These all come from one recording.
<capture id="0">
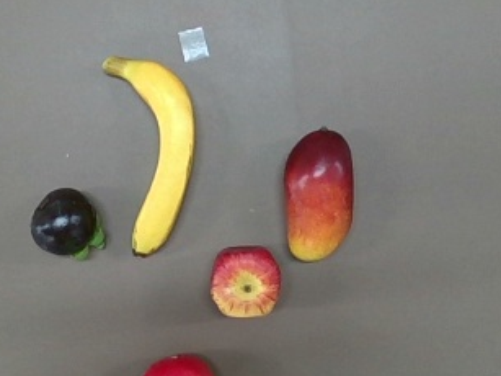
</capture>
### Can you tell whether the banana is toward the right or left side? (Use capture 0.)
Left

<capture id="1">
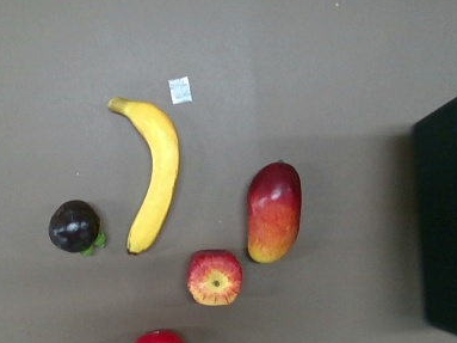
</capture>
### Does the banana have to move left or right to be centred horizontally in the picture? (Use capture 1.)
Right

